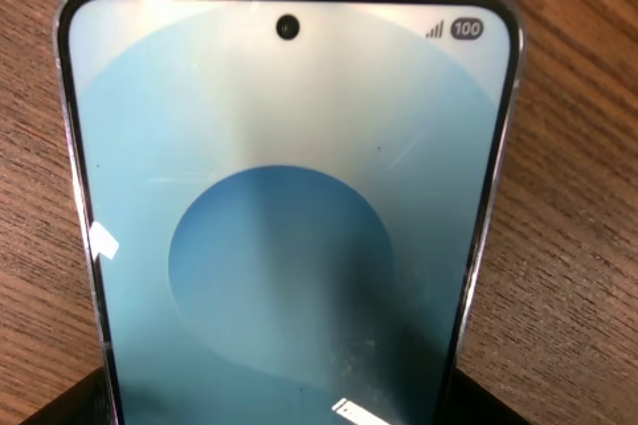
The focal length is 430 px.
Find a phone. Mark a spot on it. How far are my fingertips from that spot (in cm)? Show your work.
Where the fingertips would meet: at (278, 391), depth ≈ 9.5 cm
Phone: at (289, 125), depth ≈ 6.0 cm
Forward = object depth - fingertip depth = 6.0 - 9.5 = -3.5 cm
Right of the fingertips ≈ 0.2 cm
Down from the fingertips ≈ -5.0 cm
Total distance = √(forward² + right² + down²) = √((-3.5)² + 0.2² + (-5.0)²) = 6.1 cm
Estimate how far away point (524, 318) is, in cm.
9.1
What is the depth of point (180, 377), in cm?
7.6
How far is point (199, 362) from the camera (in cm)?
7.4
